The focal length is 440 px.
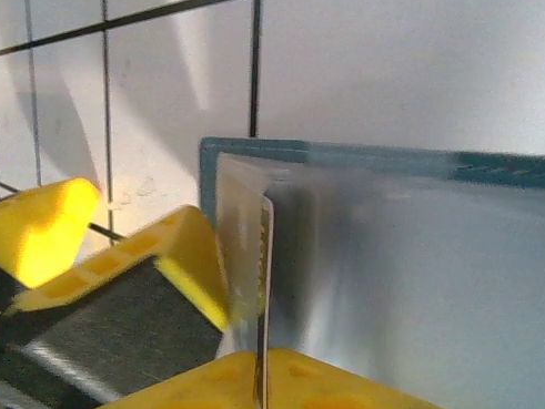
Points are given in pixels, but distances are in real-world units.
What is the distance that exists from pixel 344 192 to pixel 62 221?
0.503 feet

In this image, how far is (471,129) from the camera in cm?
9.6

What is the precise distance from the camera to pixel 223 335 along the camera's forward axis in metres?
0.131

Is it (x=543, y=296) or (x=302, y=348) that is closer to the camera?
(x=543, y=296)

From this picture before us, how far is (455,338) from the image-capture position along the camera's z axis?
0.102 metres

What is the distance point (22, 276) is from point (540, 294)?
205mm

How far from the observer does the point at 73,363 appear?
0.325ft

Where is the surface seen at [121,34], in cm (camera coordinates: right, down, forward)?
(-6.6, -7.5, 19.0)

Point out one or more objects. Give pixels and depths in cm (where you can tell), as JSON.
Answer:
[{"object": "holder", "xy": [362, 156], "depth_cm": 11.4}, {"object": "thin pale sheet", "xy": [265, 263]}]

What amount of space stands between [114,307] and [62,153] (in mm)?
176

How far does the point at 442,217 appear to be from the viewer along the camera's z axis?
10.1cm

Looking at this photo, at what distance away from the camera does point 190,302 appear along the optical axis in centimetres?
12.0

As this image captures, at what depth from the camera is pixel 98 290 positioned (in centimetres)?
10.7

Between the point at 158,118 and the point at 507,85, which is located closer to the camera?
the point at 507,85

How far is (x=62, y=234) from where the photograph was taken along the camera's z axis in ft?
0.690

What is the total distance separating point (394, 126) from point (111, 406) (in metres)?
0.085

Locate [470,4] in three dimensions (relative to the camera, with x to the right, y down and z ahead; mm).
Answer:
(41, -42, 93)

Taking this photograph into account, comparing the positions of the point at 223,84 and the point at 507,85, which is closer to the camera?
the point at 507,85
